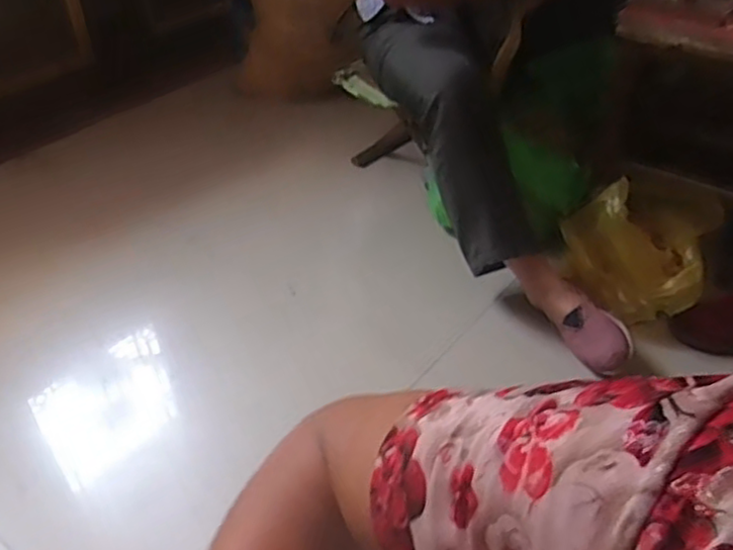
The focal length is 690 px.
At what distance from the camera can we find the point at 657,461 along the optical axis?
17.1cm

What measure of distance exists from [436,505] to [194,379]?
8.238 ft

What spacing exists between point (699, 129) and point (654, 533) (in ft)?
4.481

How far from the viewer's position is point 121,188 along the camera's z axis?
7.212 ft

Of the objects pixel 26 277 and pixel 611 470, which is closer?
pixel 611 470

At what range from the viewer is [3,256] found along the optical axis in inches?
82.94

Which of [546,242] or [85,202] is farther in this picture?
[85,202]

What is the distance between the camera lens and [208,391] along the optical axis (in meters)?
2.682

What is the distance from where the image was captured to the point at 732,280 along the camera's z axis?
129.4 centimetres

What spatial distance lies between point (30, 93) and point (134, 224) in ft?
1.736

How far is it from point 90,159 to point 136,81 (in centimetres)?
28.1

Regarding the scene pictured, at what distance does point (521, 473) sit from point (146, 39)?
6.828ft

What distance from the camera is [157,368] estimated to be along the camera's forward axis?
2585 mm

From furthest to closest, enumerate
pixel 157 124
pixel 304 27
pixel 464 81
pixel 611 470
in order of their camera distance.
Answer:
1. pixel 157 124
2. pixel 304 27
3. pixel 464 81
4. pixel 611 470

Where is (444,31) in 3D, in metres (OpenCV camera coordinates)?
(0.158, -0.492, 1.393)

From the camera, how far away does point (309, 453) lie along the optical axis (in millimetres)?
346

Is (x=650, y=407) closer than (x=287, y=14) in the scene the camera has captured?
Yes

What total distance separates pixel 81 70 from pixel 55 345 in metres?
0.935

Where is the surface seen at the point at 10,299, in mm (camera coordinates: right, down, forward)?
(-1126, 78, 2182)

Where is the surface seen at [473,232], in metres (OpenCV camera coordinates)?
(0.189, -0.076, 1.213)

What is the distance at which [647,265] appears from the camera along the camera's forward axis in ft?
3.986

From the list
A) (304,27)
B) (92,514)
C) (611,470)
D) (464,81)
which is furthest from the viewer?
(92,514)

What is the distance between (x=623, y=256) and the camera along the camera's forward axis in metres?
1.212
